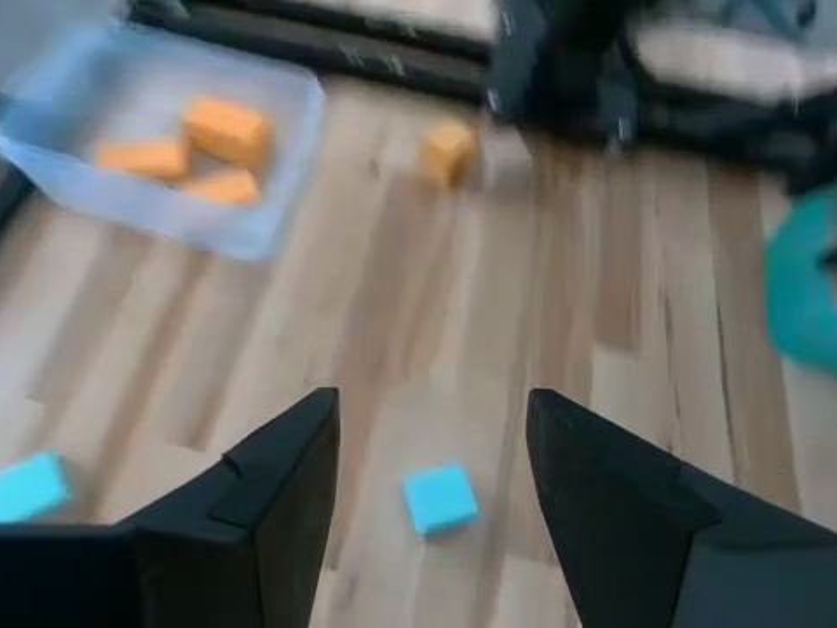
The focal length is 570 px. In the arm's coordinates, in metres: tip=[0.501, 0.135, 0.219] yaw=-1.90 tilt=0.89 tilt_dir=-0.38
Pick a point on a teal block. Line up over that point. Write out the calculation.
Teal block: at (440, 499)
Spot straight below the gripper: (386, 571)
Offset right in the picture ≈ 0.026 m
Offset up in the picture ≈ 0.031 m
Picture right, in the arm's axes = (cos(yaw), sin(yaw)) = (cos(-1.90), sin(-1.90)) = (-0.323, -0.946)
Picture up, in the arm's axes = (-sin(yaw), cos(yaw)) = (0.946, -0.323)
Move = offset right · picture right + offset up · picture up = 0.026 · (-0.323, -0.946) + 0.031 · (0.946, -0.323) = (0.021, -0.035) m
New position = tip + move = (0.501, 0.135) + (0.021, -0.035) = (0.522, 0.100) m
Length of the move = √(0.021² + (-0.035)²) = 0.041 m
Already lined up (within 0.02 m)? 0.041 ≥ 0.02, so no
